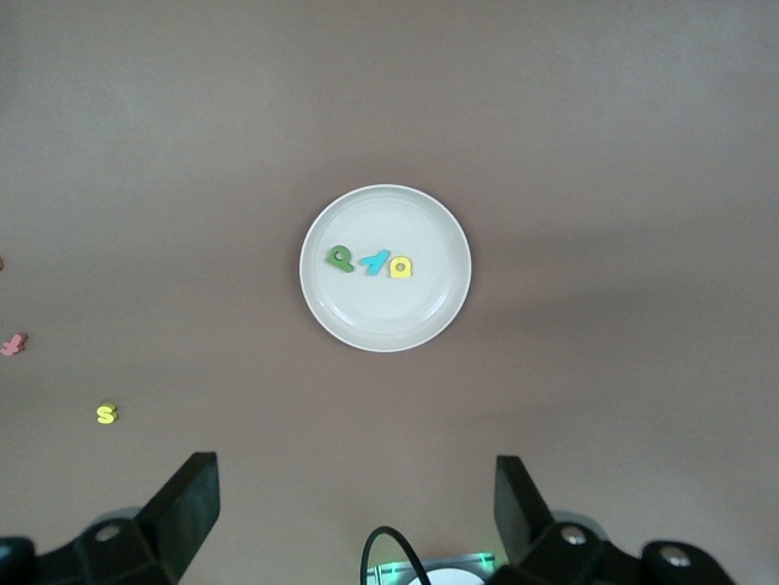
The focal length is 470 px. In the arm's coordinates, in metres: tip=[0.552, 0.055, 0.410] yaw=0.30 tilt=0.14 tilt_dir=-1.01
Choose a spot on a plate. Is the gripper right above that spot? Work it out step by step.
Plate: at (385, 256)
Where the gripper would land: (367, 260)
Gap right in the picture: about 0.021 m
Gap up in the picture: about 0.005 m
Picture right, in the arm's axes = (cos(yaw), sin(yaw)) = (cos(0.30), sin(0.30)) = (0.955, 0.296)
Picture up, in the arm's axes = (-sin(yaw), cos(yaw)) = (-0.296, 0.955)
Move = gap right * picture right + gap up * picture up = 0.021 * (0.955, 0.296) + 0.005 * (-0.296, 0.955) = (0.019, 0.011) m
Goal = tip + move = (0.552, 0.055) + (0.019, 0.011) = (0.571, 0.066) m
Distance to move = sqrt(0.019^2 + 0.011^2) = 0.022 m
Lined up (within 0.02 m)? 0.022 >= 0.02, so no
